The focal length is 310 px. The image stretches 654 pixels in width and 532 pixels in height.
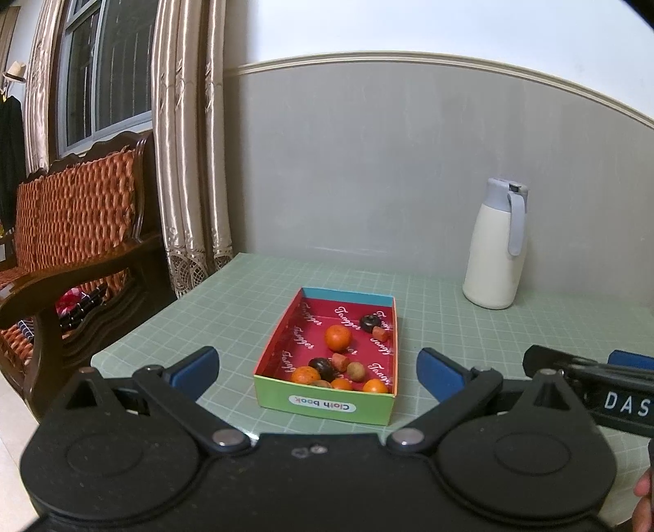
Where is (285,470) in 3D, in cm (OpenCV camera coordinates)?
(-0.7, 3.8, 5.0)

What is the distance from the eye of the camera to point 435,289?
0.666 metres

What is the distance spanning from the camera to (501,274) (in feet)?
1.773

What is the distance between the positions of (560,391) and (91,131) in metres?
1.720

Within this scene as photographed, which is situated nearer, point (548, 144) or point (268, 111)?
point (548, 144)

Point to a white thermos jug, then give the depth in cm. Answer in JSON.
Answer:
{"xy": [497, 246], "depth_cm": 52.5}

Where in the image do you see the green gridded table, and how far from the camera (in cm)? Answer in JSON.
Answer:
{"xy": [254, 303], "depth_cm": 60.1}

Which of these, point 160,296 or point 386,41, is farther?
point 160,296

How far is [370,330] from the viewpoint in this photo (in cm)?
50.6

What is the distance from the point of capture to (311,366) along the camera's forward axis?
39.0cm

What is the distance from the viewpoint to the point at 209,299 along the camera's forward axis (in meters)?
0.607

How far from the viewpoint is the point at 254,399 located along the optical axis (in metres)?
0.368

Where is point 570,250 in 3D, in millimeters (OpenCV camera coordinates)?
(649, -65, 596)

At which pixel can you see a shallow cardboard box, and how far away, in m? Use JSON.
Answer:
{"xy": [327, 406], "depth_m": 0.326}

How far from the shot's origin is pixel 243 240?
0.895m

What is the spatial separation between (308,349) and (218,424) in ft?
1.358

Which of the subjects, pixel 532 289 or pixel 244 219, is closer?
pixel 532 289

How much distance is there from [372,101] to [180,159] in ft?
1.650

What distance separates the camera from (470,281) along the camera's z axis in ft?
1.971

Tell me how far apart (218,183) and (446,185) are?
0.579 metres
